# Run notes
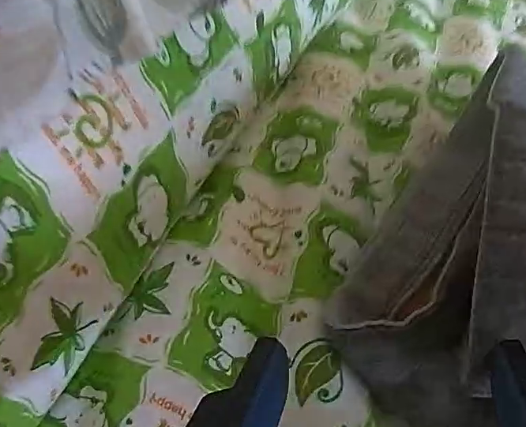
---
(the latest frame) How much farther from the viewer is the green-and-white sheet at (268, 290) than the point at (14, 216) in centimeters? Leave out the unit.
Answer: 6.4
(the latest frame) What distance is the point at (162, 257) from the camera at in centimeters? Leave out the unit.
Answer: 18.1
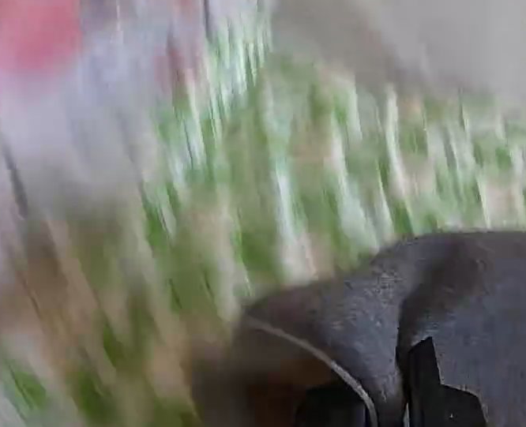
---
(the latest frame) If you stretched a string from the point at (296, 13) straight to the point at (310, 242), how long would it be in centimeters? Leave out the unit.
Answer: 25.5
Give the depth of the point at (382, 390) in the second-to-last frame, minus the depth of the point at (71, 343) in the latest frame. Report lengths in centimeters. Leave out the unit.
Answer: -4.2
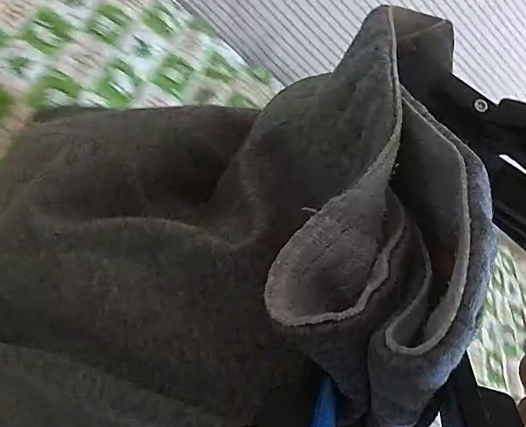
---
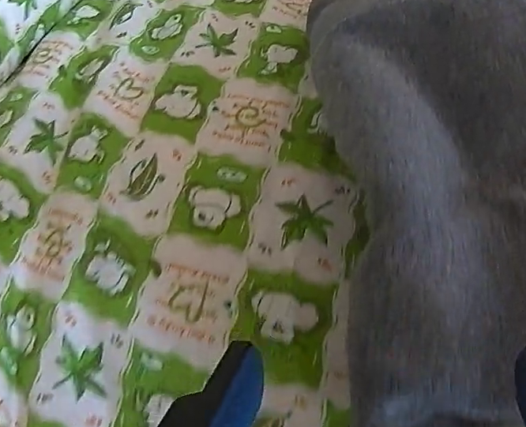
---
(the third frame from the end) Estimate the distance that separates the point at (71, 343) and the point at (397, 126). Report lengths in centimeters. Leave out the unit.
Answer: 33.2
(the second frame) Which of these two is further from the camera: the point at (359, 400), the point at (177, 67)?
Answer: point at (177, 67)
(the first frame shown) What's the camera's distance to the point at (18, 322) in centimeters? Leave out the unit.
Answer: 11.9
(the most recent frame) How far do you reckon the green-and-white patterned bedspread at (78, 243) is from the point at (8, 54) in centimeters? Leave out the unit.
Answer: 13.3
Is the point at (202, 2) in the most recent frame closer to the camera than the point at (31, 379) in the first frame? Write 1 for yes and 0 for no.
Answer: 0
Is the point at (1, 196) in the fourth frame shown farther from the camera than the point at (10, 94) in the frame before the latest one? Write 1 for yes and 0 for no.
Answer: 0
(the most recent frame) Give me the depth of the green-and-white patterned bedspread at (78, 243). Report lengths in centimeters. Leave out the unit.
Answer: 20.5
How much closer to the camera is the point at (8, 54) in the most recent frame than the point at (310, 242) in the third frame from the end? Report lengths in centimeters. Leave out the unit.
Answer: 8.4
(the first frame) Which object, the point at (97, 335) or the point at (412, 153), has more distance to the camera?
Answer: point at (412, 153)
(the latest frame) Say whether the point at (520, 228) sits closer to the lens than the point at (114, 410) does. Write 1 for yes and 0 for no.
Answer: 1
